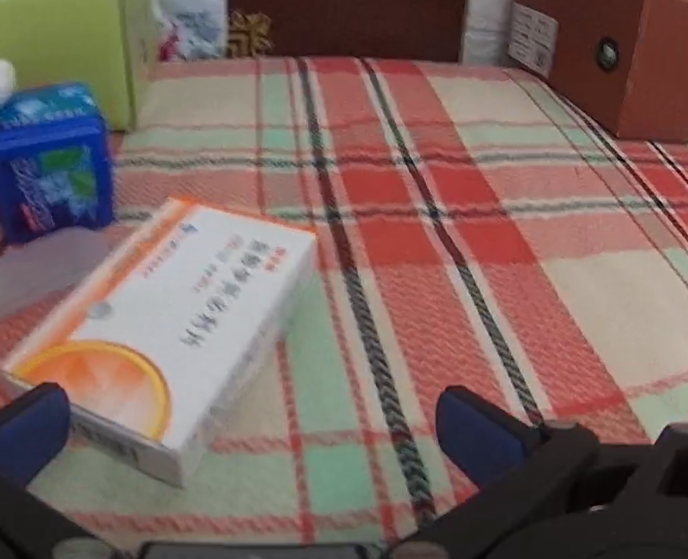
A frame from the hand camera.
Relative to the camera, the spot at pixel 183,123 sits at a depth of 32.9 cm.
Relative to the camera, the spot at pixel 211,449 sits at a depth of 16.5 cm.
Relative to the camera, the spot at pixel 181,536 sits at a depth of 14.0 cm.
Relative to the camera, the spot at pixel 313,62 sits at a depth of 42.1 cm.
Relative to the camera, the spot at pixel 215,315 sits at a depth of 18.2 cm.
